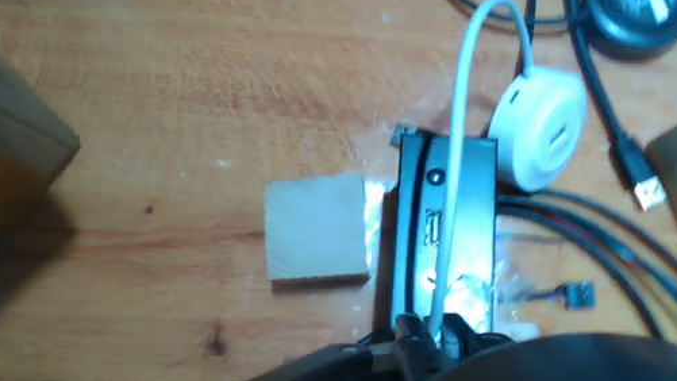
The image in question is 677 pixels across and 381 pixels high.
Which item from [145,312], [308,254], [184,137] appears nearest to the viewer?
[308,254]

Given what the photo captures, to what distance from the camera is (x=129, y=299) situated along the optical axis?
348mm

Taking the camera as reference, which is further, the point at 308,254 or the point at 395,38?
the point at 395,38

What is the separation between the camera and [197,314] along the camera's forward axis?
1.125 ft

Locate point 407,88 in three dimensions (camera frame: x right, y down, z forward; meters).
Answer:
(0.041, -0.061, 0.366)

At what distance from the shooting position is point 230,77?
0.38m

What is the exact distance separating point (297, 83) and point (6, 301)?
21.4 cm

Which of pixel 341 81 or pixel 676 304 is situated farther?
pixel 341 81

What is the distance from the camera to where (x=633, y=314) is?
0.32 meters

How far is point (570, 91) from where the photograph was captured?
0.31m

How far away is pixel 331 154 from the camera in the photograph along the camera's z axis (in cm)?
36.0

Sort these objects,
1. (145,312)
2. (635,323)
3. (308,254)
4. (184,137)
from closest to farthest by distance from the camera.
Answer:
(308,254)
(635,323)
(145,312)
(184,137)

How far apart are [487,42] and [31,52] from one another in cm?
28.8

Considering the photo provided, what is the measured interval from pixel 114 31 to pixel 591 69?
0.29m

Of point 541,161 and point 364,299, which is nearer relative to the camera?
point 541,161

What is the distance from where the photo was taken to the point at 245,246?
35.0cm

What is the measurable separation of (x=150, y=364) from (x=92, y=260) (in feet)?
0.23

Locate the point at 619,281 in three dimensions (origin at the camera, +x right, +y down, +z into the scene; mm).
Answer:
(148, 48, 327)

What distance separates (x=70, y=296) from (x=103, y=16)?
0.18m

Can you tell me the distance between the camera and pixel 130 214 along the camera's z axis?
361mm

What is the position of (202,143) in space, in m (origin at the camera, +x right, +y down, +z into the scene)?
(-0.083, -0.028, 0.368)

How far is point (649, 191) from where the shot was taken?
0.33 meters

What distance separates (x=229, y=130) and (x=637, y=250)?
0.24 meters
